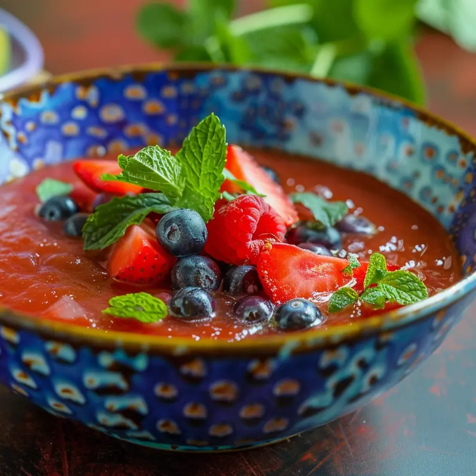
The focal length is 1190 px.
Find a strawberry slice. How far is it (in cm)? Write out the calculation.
Position in the image: (298, 272)
Edges: (257, 268), (350, 276)
Size in pixels = sqrt((350 - 257)^2 + (276 - 268)^2) = 93 px
True size: about 2.4 cm
Depth = focal length * true size / size in pixels = 1190 * 2.4 / 93 = 30.7 cm
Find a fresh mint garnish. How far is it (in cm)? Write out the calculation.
Position in the image: (165, 179)
Edges: (83, 235), (225, 141)
Size in pixels = sqrt((225 - 83)^2 + (235 - 141)^2) = 170 px
True size: about 4.7 cm
Depth = focal length * true size / size in pixels = 1190 * 4.7 / 170 = 32.9 cm
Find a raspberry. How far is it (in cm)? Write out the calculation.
Position in the image: (243, 229)
Edges: (204, 250), (275, 212)
Size in pixels = sqrt((275 - 204)^2 + (250 - 212)^2) = 81 px
True size: about 2.2 cm
Depth = focal length * true size / size in pixels = 1190 * 2.2 / 81 = 32.3 cm
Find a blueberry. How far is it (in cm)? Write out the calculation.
Position in the image: (297, 315)
Edges: (273, 317), (322, 314)
Size in pixels = sqrt((322 - 273)^2 + (317 - 314)^2) = 49 px
True size: about 1.2 cm
Depth = focal length * true size / size in pixels = 1190 * 1.2 / 49 = 29.1 cm
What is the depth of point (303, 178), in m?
0.389
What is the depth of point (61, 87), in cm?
39.8
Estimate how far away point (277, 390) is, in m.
0.262
